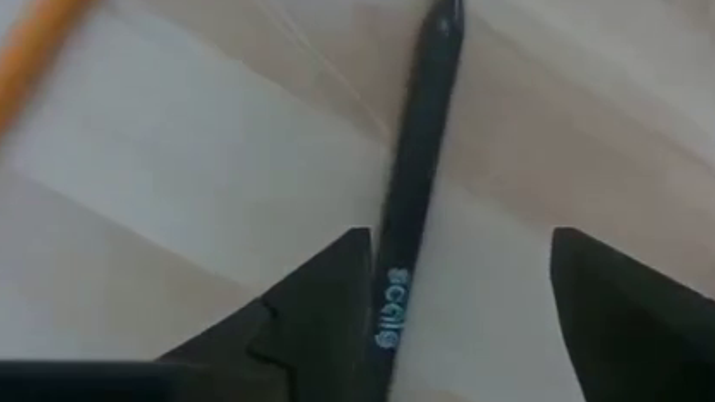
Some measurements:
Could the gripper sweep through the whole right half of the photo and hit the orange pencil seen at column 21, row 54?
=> No
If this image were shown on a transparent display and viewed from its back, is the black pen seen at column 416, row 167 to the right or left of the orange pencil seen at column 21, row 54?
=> Left
